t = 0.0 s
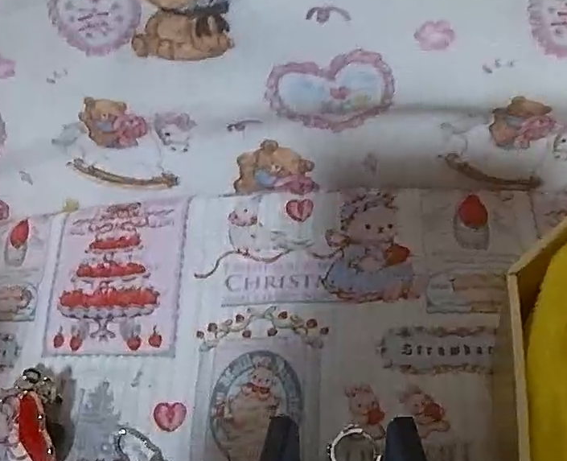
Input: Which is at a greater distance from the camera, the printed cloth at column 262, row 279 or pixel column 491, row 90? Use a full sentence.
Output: Between the printed cloth at column 262, row 279 and pixel column 491, row 90, the greater distance from the camera belongs to the printed cloth at column 262, row 279.
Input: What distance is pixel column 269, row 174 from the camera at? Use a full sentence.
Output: The camera's distance to pixel column 269, row 174 comes out to 17.0 cm.
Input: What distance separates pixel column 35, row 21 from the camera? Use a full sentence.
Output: The depth of pixel column 35, row 21 is 12.5 cm.
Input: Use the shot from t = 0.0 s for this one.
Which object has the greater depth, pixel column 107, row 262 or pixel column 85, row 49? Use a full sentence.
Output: Of pixel column 107, row 262 and pixel column 85, row 49, the camera is farther from pixel column 107, row 262.
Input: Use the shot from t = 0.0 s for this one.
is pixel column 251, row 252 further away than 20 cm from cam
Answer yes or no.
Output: no
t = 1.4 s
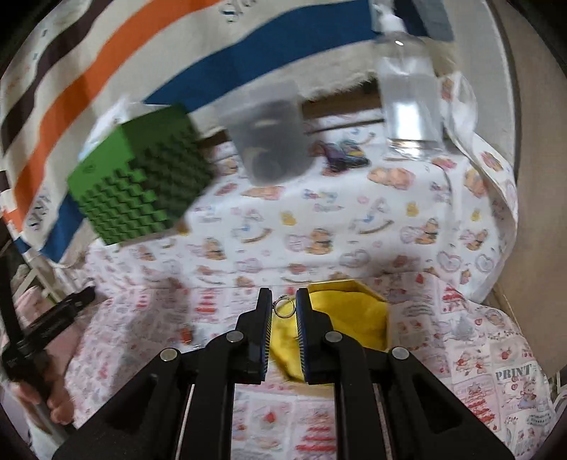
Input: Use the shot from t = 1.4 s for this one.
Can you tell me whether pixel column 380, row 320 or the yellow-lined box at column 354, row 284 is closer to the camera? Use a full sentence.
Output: Between pixel column 380, row 320 and the yellow-lined box at column 354, row 284, the one more in the foreground is pixel column 380, row 320.
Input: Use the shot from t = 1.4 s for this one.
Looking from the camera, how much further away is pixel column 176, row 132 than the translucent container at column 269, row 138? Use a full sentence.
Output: The depth gap between the translucent container at column 269, row 138 and the farther pixel column 176, row 132 is 3.4 cm.
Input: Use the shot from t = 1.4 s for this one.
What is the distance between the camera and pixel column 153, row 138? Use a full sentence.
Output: Pixel column 153, row 138 sits 19.7 cm from the camera.
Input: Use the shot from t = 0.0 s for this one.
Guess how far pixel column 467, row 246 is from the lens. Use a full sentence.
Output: The range from the camera to pixel column 467, row 246 is 15.7 cm.
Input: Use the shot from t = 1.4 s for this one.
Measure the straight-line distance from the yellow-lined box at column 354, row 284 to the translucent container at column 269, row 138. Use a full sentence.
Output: Between the yellow-lined box at column 354, row 284 and the translucent container at column 269, row 138, the distance is 17.7 cm.
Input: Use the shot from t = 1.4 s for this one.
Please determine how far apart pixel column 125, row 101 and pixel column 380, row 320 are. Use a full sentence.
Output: The Euclidean distance from pixel column 125, row 101 to pixel column 380, row 320 measures 37.4 cm.
